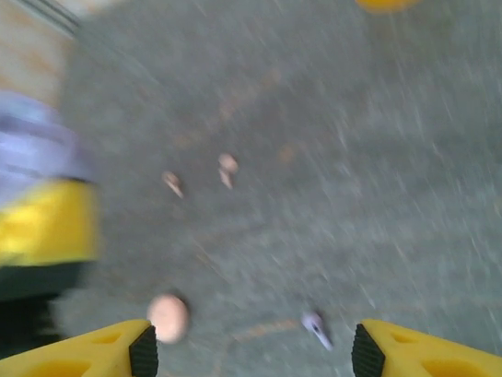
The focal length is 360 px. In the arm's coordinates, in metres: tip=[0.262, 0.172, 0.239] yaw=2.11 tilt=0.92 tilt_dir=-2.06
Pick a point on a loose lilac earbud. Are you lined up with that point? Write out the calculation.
Loose lilac earbud: pixel (316, 327)
Where the gripper would land if lowered vertically: (422, 317)
Error right in the image ≈ -0.087 m
Error up in the image ≈ -0.009 m
Image right, in the arm's axes = (cos(yaw), sin(yaw)) = (cos(2.11), sin(2.11)) = (-0.513, 0.858)
Image up, in the arm's axes = (-sin(yaw), cos(yaw)) = (-0.858, -0.513)
Move = error right × image right + error up × image up = -0.087 × (-0.513, 0.858) + (-0.009) × (-0.858, -0.513) = (0.052, -0.070) m
Target = tip + move = (0.262, 0.172) + (0.052, -0.070) = (0.314, 0.102) m
Length of the move = √(0.052² + (-0.070)²) = 0.087 m
Lined up (within 0.02 m)? 0.087 ≥ 0.02, so no
